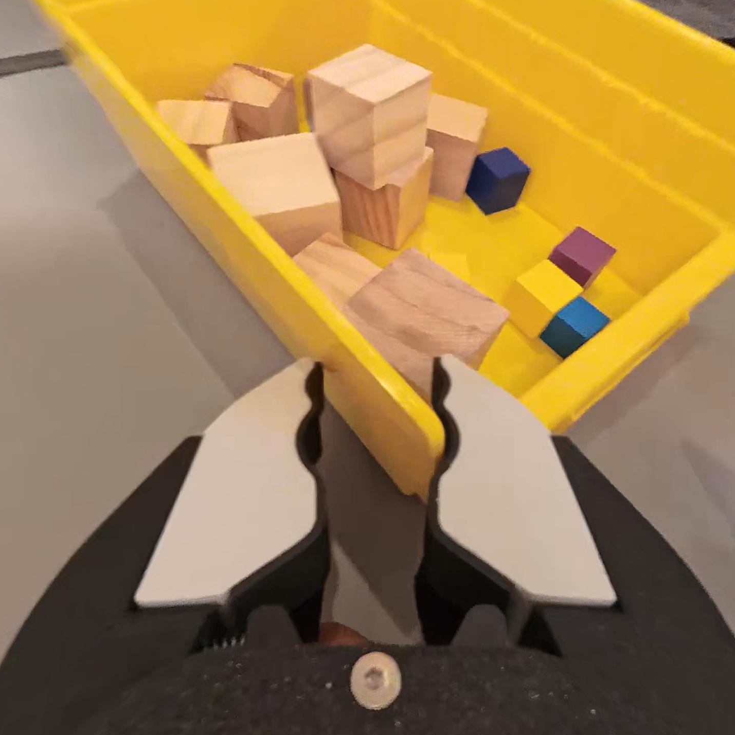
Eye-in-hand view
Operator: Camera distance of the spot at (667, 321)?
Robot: Its depth is about 16.0 cm.
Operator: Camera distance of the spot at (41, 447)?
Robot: Its depth is about 18.0 cm.
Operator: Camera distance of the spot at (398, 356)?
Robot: Its depth is about 14.8 cm.
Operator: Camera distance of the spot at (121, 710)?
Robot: Its depth is about 4.5 cm.
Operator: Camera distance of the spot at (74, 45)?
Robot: Its depth is about 17.6 cm.
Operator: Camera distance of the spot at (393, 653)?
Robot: Its depth is about 4.9 cm.
